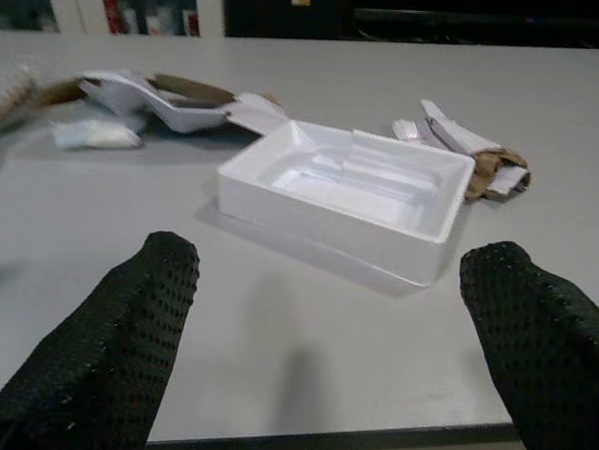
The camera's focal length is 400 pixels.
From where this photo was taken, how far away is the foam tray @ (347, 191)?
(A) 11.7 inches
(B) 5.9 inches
A
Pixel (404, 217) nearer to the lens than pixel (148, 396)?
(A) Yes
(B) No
B
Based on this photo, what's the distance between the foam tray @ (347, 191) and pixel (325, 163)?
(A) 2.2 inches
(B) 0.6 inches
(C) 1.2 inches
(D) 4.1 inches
C
